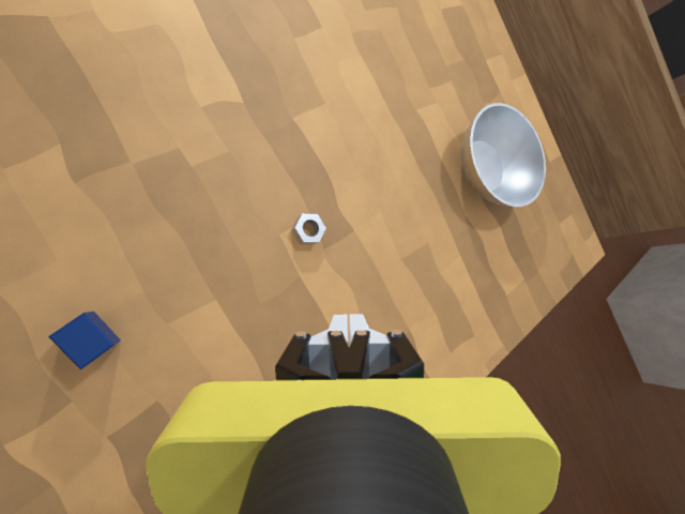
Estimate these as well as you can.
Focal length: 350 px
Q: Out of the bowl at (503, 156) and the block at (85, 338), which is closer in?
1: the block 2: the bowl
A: 1: the block
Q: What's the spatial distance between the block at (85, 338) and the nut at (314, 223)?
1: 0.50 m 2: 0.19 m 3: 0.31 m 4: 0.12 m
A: 2: 0.19 m
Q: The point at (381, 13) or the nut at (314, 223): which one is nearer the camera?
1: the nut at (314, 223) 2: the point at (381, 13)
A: 1: the nut at (314, 223)
